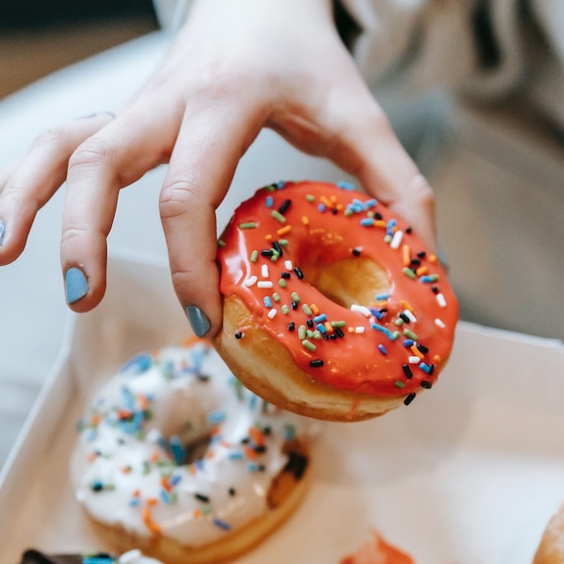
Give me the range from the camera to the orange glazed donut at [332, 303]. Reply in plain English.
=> I'd say 39.5 cm.
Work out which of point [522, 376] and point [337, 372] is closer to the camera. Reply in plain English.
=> That's point [337, 372].
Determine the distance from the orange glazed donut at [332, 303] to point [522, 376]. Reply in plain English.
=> They're about 9.9 cm apart.
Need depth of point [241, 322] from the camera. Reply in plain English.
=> Point [241, 322] sits about 38.2 cm away.
